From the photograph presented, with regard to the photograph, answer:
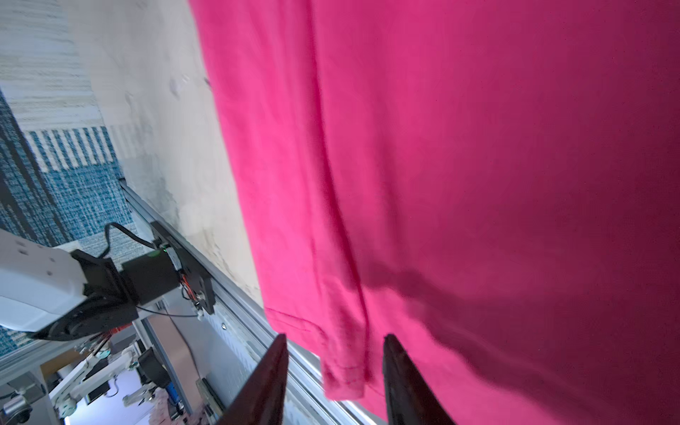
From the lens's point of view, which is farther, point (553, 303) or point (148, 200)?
point (148, 200)

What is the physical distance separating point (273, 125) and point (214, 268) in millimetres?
227

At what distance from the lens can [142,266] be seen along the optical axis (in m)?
0.321

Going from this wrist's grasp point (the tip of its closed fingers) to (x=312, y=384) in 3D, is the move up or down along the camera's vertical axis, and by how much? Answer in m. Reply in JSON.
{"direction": "down", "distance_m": 0.093}

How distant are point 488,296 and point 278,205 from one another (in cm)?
10.6

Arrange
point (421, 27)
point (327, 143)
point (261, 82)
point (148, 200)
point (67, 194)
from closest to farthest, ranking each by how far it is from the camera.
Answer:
1. point (421, 27)
2. point (327, 143)
3. point (261, 82)
4. point (148, 200)
5. point (67, 194)

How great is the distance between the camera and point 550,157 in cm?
5.9

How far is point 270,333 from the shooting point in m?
0.237

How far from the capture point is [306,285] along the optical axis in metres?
0.148

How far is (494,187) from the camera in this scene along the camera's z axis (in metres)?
0.069

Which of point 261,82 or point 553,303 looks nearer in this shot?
point 553,303

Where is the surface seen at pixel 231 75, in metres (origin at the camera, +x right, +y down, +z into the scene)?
(-0.054, -0.065, 0.123)

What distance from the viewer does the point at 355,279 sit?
4.38 inches

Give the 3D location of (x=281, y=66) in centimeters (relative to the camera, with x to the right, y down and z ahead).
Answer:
(-2.2, -5.5, 9.8)

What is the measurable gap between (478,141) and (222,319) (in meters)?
0.348

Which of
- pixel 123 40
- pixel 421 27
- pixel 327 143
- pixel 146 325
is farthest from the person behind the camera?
pixel 146 325

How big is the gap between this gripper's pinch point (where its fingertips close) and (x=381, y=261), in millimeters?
37

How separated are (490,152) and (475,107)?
12 mm

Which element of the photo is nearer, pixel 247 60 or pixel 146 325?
pixel 247 60

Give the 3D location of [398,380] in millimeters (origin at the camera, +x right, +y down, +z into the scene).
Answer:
(19, 48, 72)

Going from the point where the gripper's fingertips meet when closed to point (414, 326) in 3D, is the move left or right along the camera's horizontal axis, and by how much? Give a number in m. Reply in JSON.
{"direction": "right", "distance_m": 0.035}

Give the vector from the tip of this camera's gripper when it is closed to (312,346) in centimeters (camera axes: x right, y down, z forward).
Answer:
(-1.6, 3.7, 6.9)

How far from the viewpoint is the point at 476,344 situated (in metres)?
0.090

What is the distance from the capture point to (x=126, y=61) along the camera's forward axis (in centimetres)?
24.7

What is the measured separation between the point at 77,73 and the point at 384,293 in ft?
2.162

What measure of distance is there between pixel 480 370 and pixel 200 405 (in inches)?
31.69

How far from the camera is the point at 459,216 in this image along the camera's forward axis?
78mm
